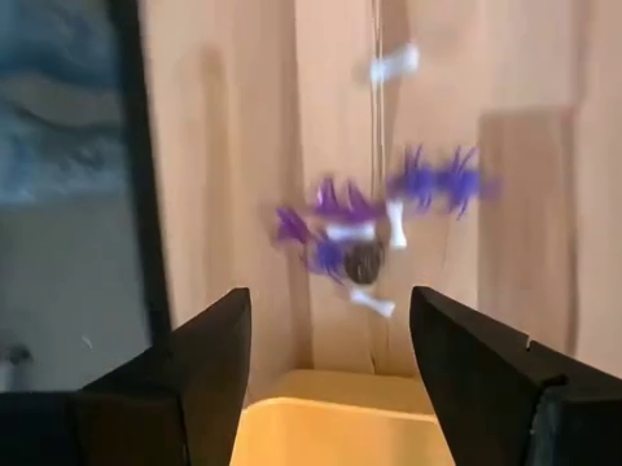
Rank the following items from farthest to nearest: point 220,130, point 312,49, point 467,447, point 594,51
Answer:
point 220,130
point 312,49
point 594,51
point 467,447

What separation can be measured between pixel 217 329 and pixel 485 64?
180 millimetres

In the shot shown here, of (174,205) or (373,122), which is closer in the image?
(373,122)

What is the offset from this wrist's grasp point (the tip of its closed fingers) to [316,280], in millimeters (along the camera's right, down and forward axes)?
(-4, 8, 125)

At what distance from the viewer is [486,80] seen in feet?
0.64

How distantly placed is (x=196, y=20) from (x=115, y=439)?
9.53 inches

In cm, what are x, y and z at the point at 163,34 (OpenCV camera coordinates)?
(-8.6, -11.6, 23.9)

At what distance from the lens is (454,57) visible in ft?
0.65

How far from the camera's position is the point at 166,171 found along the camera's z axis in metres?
0.25

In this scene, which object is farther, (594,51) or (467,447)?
(594,51)

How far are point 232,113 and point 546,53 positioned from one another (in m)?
0.16

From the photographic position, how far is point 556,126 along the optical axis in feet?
0.62

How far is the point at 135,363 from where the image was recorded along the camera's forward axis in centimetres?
6.5

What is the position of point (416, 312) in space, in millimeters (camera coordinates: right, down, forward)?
(25, 19, 102)

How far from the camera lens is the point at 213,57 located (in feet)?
0.76

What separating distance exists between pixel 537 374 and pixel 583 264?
0.16 meters

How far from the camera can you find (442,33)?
197mm

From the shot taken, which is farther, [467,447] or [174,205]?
[174,205]

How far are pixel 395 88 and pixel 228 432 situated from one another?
177 mm

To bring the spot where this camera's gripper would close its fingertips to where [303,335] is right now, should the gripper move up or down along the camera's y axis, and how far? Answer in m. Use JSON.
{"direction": "down", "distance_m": 0.041}

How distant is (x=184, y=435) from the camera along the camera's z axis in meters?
0.06

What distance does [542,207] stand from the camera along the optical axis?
0.643ft

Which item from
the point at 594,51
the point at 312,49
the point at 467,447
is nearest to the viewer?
the point at 467,447

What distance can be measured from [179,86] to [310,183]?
9.8 cm

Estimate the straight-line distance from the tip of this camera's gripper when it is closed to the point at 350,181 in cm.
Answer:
12.1

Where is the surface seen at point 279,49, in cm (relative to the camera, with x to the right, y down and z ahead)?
(-1.7, -9.7, 22.1)

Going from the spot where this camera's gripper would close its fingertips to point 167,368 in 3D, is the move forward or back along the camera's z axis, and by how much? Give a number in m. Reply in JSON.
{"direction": "back", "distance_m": 0.047}
